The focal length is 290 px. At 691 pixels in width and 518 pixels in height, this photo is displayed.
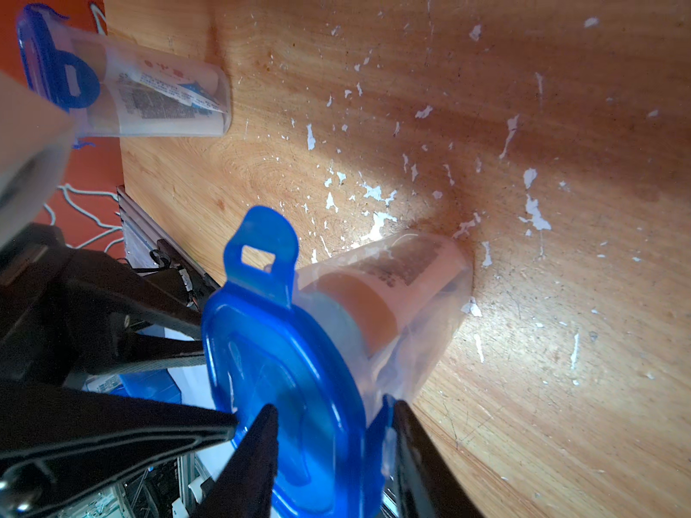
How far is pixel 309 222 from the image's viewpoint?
27.3 centimetres

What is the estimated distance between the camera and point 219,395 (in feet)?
0.41

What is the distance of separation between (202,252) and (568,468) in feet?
1.45

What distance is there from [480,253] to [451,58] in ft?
0.36

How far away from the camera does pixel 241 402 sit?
11.7 centimetres

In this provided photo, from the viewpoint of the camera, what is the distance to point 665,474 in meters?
0.16

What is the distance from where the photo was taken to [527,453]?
0.20 metres

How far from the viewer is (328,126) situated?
0.23m

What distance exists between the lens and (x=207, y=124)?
29.5cm

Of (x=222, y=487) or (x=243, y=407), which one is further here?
(x=243, y=407)

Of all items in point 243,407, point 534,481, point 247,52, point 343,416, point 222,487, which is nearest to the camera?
point 222,487

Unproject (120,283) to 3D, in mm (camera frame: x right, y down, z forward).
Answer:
(-100, 10, 126)

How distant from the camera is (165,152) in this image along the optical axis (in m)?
0.42

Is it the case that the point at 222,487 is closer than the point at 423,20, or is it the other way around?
the point at 222,487

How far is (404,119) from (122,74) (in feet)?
0.75

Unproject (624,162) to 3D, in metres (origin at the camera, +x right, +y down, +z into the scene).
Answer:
(0.130, -0.042, 0.139)

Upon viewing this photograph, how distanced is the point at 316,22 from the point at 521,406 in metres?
0.29
